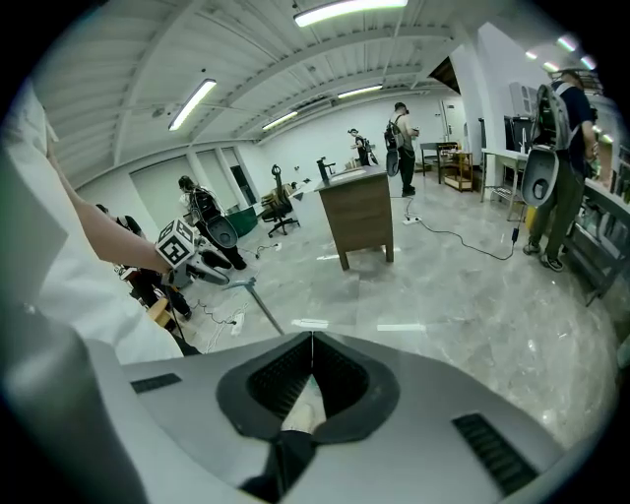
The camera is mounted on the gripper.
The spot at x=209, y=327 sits 1.3 m from the camera.
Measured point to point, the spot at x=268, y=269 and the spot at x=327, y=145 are 5.1 m apart.
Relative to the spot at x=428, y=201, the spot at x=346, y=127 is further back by 2.1 m.
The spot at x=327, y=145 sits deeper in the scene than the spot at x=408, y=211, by 2.6 m.
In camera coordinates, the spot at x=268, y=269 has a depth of 1.8 m.
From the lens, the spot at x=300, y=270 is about 1.6 m away.
